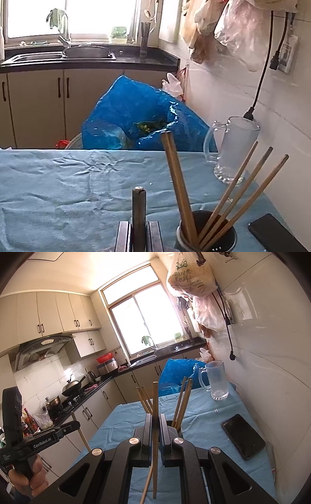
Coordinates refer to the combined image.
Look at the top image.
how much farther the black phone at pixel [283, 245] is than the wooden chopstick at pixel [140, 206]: 27.2 centimetres
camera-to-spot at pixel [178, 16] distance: 145.2 centimetres
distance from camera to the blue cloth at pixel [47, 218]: 37.9 centimetres
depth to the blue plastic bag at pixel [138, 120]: 90.4 centimetres
